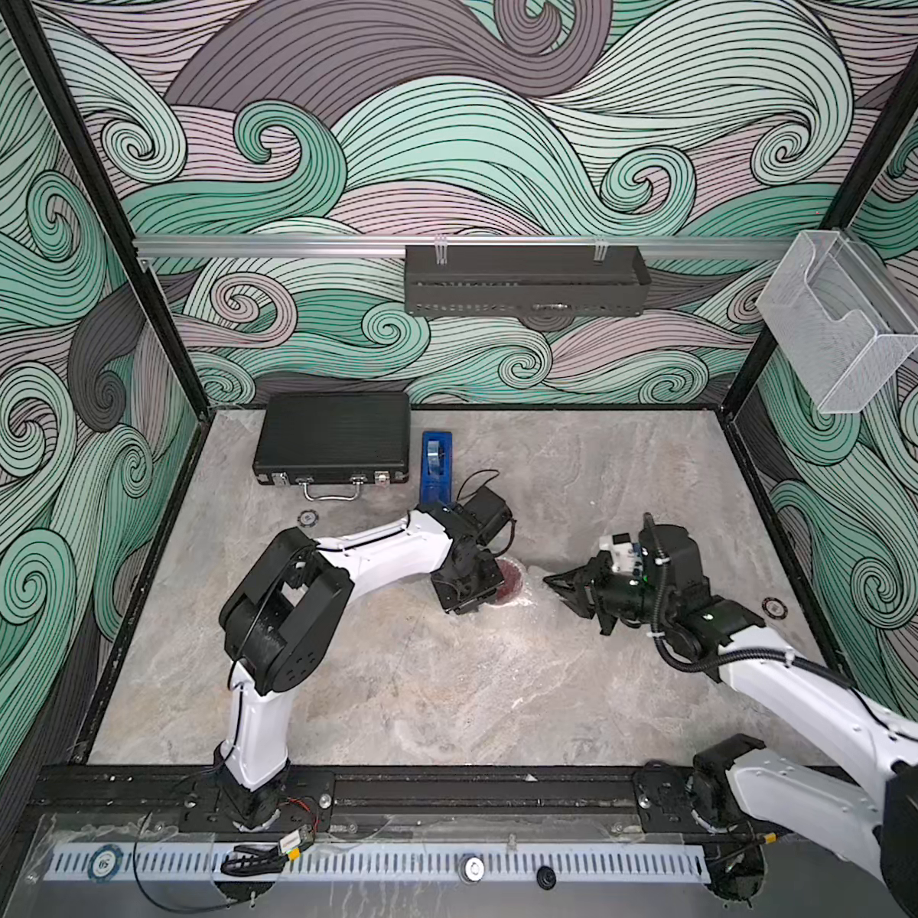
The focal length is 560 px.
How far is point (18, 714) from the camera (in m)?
0.742
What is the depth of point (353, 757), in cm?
79.6
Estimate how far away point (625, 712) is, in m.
0.826
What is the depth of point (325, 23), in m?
0.754
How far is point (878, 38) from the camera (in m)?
0.748
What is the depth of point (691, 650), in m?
0.604
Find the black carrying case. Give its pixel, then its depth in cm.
(368, 442), 110.1 cm
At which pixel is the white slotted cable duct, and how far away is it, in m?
(310, 864), 0.710 m
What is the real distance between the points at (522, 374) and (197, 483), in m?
0.716
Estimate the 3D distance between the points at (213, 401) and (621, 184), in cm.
94.8
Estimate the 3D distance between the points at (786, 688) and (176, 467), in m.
1.118
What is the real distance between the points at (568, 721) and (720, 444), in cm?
68.6
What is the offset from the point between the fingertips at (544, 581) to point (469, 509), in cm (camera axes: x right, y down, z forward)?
-11.2, -11.0, -5.2
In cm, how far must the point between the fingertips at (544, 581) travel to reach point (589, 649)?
17.2
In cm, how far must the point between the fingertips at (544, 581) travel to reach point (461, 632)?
18.5
